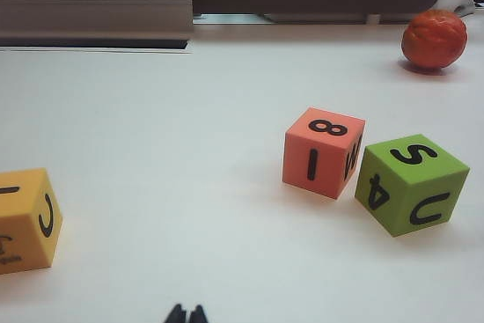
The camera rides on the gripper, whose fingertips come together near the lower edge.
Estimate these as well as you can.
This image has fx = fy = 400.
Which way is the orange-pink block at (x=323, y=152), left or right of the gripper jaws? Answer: right
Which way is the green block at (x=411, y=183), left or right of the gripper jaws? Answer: right
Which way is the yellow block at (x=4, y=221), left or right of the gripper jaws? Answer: left
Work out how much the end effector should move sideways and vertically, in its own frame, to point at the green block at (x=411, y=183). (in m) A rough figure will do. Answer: right 0.13 m, down 0.07 m
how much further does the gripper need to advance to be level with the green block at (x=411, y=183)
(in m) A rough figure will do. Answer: approx. 0.16 m
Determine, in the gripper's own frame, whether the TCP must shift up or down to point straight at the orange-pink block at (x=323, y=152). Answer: down
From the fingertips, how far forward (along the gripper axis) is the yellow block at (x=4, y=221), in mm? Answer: approx. 130 mm
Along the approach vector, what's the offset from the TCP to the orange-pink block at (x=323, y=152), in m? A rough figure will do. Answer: approx. 0.21 m
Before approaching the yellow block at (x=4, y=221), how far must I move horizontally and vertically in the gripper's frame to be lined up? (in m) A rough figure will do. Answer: left 0.13 m, down 0.08 m
